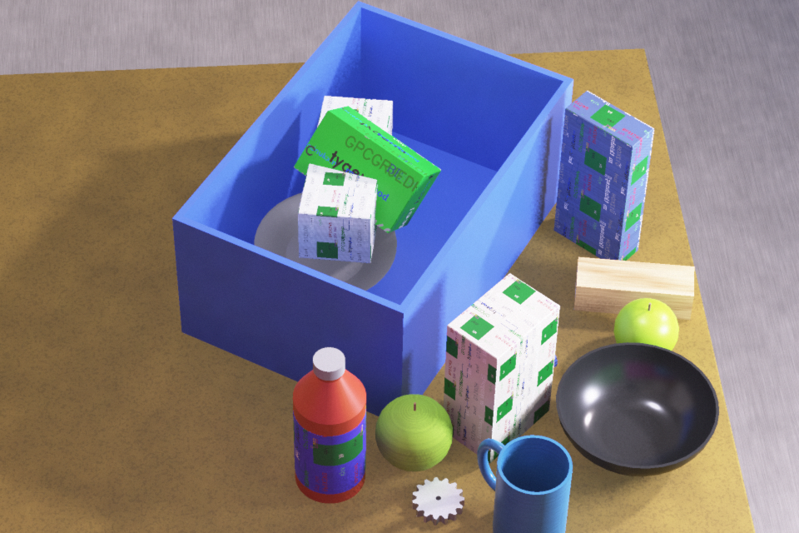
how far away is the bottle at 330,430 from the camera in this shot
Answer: Roughly 7.0 feet.
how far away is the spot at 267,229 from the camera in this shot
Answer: Roughly 7.7 feet.
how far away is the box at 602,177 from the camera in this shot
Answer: Roughly 7.7 feet.
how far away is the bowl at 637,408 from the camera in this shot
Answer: Roughly 7.5 feet.
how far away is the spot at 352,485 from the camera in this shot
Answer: Roughly 7.2 feet.
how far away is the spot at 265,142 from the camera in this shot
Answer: Roughly 7.7 feet.
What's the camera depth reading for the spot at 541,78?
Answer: I'd estimate 7.9 feet.
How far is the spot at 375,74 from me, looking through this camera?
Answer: Around 8.3 feet.
